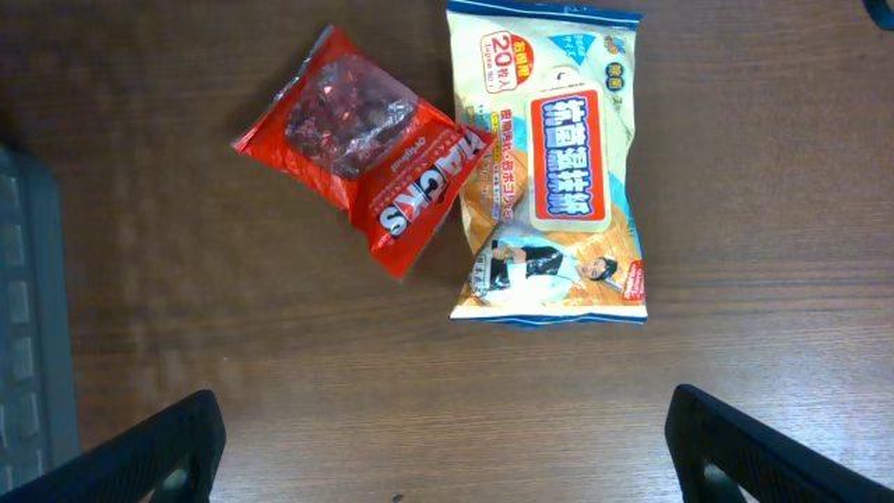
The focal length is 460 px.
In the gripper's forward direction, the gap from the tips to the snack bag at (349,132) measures 233 millimeters.
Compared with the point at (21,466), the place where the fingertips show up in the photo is higher.
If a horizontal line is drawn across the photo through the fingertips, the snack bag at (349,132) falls above it.
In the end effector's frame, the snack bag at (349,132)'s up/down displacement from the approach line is 12 millimeters up.
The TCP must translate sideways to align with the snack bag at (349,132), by 64 millimeters left.
